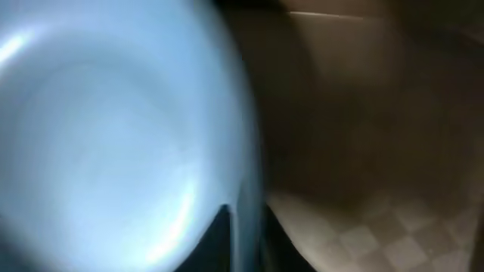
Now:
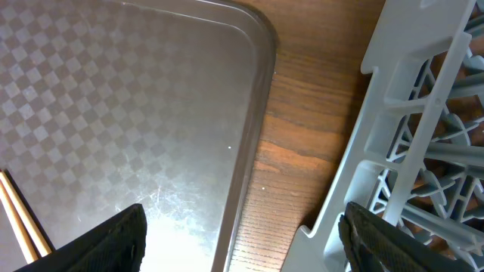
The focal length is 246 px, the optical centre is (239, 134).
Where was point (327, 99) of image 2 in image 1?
out of view
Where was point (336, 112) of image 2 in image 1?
out of view
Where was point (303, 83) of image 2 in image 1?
out of view
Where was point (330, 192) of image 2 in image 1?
out of view
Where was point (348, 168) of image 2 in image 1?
out of view
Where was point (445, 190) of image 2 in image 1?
out of view
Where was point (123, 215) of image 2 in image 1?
on the gripper
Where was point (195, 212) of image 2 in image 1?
out of view
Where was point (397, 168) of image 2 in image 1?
out of view
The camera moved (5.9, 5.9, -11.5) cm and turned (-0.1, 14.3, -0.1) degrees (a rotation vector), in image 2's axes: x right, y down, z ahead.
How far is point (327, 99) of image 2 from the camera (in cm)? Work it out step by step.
In image 1: out of view, so can't triangulate
Estimated depth ≈ 23.0 cm
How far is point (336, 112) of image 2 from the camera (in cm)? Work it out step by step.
In image 1: out of view, so can't triangulate
Estimated depth ≈ 23.1 cm
